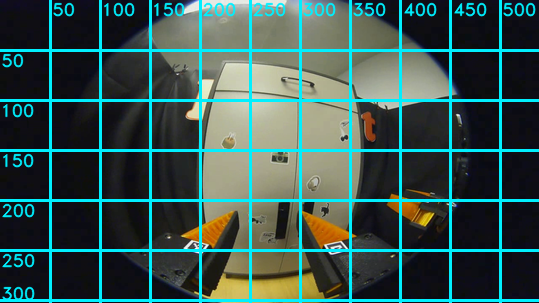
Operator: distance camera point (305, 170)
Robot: around 0.359 m
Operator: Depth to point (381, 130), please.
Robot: around 0.742 m
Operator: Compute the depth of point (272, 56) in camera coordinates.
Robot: around 1.453 m
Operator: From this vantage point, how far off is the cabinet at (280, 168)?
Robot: around 0.346 m
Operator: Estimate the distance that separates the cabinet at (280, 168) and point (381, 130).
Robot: around 0.928 m
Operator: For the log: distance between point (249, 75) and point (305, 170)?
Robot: around 0.365 m
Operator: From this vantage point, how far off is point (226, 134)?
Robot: around 0.326 m
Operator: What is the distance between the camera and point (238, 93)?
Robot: around 0.341 m
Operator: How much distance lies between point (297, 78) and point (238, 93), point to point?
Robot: around 0.204 m
